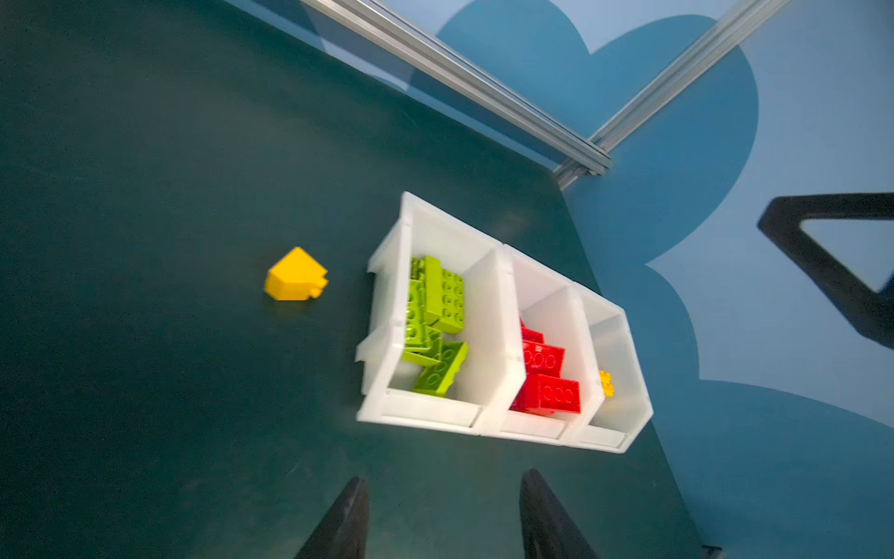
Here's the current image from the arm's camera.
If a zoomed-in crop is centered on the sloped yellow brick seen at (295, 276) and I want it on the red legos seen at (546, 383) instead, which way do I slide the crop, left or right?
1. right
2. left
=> 1
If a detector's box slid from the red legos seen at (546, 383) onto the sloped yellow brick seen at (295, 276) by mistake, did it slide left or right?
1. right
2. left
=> 2
